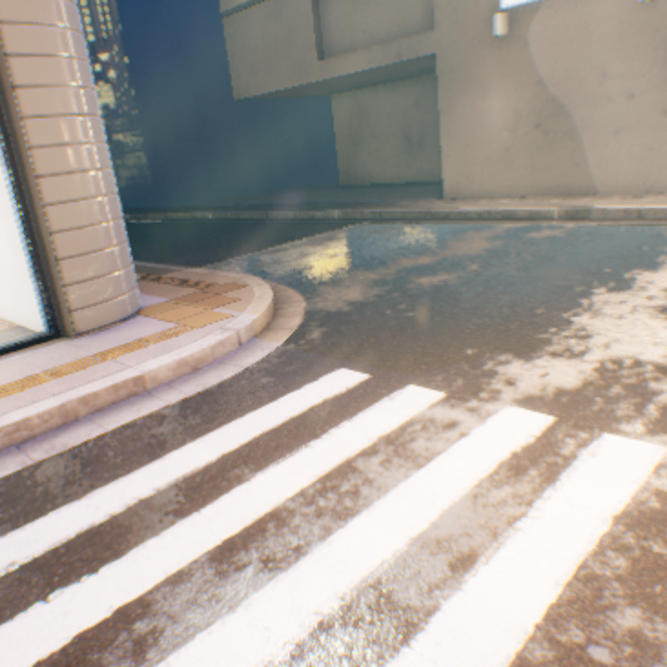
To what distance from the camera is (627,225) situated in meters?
9.74

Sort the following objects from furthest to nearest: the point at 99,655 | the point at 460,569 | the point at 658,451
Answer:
the point at 658,451 > the point at 460,569 > the point at 99,655

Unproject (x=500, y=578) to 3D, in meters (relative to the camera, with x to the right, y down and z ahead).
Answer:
(0.72, 1.06, 2.58)

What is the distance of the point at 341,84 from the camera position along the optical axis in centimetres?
1752

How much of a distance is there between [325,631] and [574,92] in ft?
39.1

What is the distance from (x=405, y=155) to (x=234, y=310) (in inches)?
594

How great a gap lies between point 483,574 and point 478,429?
4.40ft

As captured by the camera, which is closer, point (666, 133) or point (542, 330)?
point (542, 330)

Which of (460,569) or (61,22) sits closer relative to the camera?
(460,569)

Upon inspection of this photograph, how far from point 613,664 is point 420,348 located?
3.38 m

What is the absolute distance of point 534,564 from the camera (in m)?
2.65

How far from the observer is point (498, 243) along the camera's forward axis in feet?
31.3

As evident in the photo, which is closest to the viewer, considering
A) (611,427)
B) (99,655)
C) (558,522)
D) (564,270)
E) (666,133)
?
(99,655)

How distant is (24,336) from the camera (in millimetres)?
6511

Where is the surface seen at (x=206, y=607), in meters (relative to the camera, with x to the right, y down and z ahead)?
(-0.57, 1.21, 2.58)

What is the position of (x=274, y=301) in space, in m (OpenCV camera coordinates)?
(-0.78, -0.41, 7.48)

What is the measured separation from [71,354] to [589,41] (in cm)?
1085

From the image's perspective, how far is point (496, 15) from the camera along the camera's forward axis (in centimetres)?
1173

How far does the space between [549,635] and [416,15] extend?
14275 mm

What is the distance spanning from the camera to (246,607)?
2.55 meters

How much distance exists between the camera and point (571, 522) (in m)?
2.89

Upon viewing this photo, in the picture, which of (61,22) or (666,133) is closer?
(61,22)

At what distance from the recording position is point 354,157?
70.6 feet
